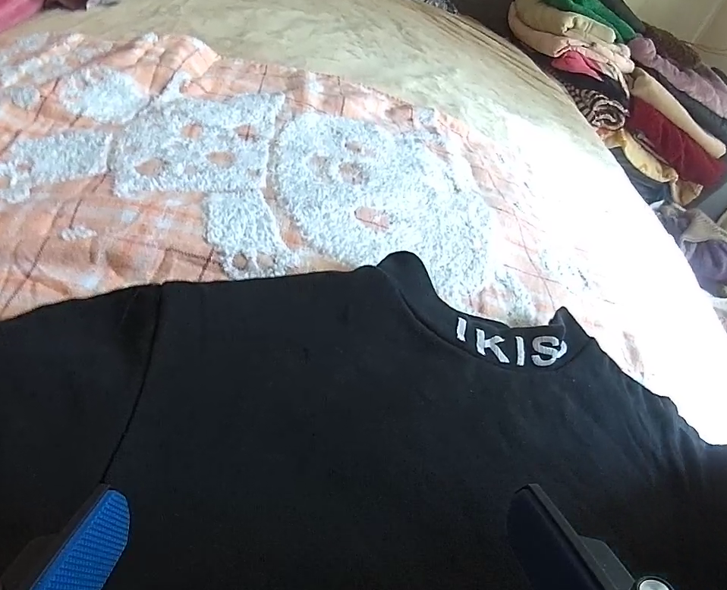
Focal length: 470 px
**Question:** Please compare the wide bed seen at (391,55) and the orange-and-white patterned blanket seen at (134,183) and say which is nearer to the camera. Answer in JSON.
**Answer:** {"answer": "orange-and-white patterned blanket"}

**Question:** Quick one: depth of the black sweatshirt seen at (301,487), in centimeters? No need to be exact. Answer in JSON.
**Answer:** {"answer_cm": 15}

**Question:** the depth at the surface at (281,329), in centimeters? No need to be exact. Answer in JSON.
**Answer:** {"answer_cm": 19}

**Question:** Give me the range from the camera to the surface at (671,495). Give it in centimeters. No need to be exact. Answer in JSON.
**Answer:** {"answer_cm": 24}

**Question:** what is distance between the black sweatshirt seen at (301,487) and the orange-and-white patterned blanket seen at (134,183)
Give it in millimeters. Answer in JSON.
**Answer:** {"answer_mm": 197}

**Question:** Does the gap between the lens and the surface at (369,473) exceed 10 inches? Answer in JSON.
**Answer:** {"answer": false}

